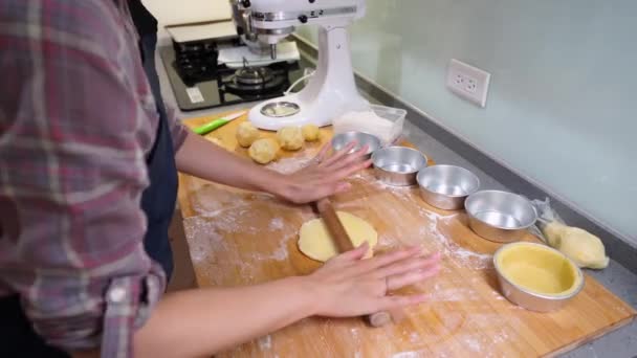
The estimated depth of the yellow dough ball located at (577, 245) from the camera is 81cm.
The estimated depth of the rolling pin from the camera is 80cm.
The estimated depth of the gas stove from the camera is 150cm.
The estimated depth of the flattened dough round located at (324, 241) from the camera is 86cm.
The object referred to as the flattened dough round located at (324, 241) is roughly 12cm long.
Between the flattened dough round located at (324, 241) and the gas stove located at (221, 79), the distance is 78cm.
